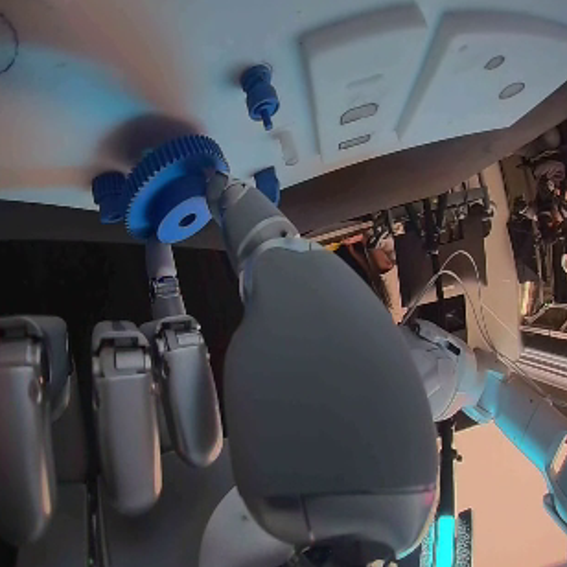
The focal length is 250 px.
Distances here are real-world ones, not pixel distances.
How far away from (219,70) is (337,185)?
240mm

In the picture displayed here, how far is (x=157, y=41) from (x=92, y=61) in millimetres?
23

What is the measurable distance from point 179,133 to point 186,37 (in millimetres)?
55

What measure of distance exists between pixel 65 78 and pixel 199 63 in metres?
0.050

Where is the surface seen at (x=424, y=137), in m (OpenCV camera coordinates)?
(0.131, -0.103, 0.197)

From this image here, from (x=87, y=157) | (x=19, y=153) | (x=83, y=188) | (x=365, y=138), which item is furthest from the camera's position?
(x=365, y=138)

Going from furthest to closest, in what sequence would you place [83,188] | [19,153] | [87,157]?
[83,188]
[87,157]
[19,153]

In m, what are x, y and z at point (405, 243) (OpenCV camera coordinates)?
(0.661, -0.170, 1.272)

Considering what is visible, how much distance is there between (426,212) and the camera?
76.7 cm

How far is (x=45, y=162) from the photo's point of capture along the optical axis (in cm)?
7.7

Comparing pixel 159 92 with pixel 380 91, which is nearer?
pixel 159 92

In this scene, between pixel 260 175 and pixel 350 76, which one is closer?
pixel 350 76

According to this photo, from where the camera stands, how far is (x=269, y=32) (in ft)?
0.247

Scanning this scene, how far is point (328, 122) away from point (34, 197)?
182 mm

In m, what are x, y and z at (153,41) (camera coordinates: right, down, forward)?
(-0.038, -0.066, 0.059)

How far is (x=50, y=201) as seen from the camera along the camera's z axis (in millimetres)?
107

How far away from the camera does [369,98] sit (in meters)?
0.120

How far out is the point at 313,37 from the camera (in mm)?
81

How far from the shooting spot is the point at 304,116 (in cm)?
13.9

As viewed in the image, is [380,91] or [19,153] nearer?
[19,153]

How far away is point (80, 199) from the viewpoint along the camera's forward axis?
12.5cm

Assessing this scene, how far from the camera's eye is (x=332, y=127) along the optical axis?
5.64 inches

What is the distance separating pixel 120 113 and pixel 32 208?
3.97 inches
